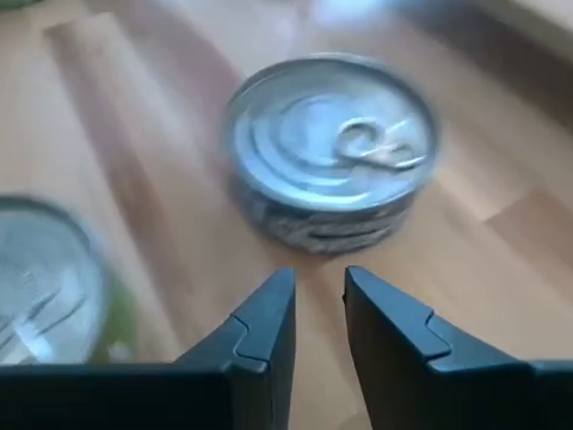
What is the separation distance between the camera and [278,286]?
0.091m

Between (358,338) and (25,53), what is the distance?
0.257 meters

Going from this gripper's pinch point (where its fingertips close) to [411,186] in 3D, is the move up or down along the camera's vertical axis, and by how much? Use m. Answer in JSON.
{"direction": "up", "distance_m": 0.029}

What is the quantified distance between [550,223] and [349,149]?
9.7 centimetres

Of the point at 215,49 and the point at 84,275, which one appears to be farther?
the point at 215,49

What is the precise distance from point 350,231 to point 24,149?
0.528ft

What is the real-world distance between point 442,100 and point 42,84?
0.221 metres

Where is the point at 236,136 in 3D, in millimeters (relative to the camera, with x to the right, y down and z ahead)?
(-20, -31, 153)

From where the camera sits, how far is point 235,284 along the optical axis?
14.8 cm

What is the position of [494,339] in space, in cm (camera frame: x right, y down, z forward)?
(7.5, 4.5, 13.8)

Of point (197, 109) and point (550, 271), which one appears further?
point (197, 109)

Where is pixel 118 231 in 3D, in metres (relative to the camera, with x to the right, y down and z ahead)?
(-0.070, 0.007, 0.161)

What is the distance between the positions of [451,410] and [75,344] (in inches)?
3.77

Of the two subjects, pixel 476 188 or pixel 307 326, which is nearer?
pixel 307 326

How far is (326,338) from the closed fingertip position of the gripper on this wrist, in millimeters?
38

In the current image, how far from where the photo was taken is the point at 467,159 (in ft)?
0.611

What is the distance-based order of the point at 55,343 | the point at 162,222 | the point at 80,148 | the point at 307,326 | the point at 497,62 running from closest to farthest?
the point at 55,343 < the point at 307,326 < the point at 162,222 < the point at 80,148 < the point at 497,62

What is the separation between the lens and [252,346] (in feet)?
0.205

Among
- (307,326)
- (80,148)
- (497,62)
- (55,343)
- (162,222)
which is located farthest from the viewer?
(497,62)

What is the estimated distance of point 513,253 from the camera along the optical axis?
6.22 inches

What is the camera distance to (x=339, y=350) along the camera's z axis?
135mm

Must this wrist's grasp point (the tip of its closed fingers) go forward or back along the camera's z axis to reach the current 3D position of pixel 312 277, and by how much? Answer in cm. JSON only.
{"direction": "forward", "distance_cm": 4.2}

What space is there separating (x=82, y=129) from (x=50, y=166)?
0.026m

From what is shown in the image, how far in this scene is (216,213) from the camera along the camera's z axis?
0.167 metres

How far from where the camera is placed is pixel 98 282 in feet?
0.376

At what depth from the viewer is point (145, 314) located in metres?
0.141

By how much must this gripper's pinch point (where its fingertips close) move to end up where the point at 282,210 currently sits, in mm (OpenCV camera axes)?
(-12, -20, 33)
